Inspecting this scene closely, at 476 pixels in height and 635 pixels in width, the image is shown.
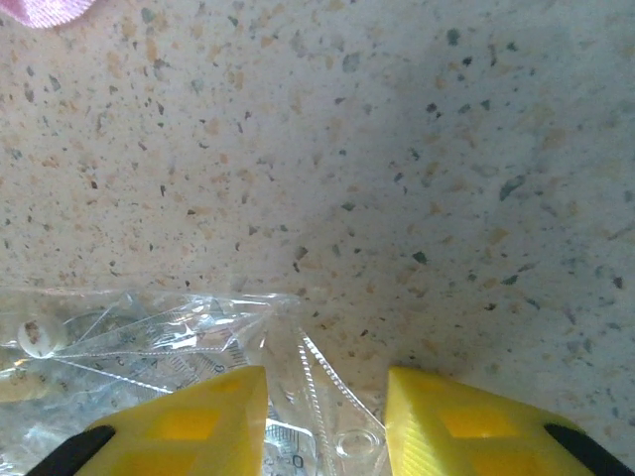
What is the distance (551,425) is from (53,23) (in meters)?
0.128

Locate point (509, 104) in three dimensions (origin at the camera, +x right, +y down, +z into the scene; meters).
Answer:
(0.032, -0.023, 0.064)

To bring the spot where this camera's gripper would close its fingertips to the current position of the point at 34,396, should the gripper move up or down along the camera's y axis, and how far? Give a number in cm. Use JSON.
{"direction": "down", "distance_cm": 2.2}

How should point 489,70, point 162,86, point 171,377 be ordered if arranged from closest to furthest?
1. point 489,70
2. point 162,86
3. point 171,377

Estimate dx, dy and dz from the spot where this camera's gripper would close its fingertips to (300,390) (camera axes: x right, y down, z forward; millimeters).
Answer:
(-6, 3, 5)

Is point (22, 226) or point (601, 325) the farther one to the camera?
point (22, 226)

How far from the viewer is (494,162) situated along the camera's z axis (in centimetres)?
6.8

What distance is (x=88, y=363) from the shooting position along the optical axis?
12.4cm

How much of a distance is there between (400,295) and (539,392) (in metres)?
0.034

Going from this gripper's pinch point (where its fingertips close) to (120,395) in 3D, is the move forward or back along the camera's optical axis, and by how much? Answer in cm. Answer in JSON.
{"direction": "forward", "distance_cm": 3.1}

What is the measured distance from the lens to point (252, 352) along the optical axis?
3.93 inches

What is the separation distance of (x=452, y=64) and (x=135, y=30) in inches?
2.60

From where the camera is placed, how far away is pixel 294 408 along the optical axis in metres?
0.101

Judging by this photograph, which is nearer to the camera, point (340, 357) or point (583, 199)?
point (583, 199)

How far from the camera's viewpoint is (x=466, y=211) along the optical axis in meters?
0.072

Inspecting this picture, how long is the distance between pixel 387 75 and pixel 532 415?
0.064 metres

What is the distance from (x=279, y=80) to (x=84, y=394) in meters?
0.122

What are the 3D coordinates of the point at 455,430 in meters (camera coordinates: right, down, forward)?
(0.025, 0.035, 0.072)

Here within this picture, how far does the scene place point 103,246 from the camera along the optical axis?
0.346ft

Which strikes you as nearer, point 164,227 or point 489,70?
point 489,70

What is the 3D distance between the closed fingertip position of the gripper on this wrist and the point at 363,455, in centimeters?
2.3

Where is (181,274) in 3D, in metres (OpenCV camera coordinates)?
(-0.035, 0.008, 0.100)

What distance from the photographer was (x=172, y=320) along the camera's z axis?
10.6 cm

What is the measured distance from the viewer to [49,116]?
97 millimetres

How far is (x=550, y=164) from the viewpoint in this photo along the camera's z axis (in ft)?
0.214

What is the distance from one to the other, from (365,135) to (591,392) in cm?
6.7

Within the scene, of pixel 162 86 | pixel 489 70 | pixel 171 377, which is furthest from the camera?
pixel 171 377
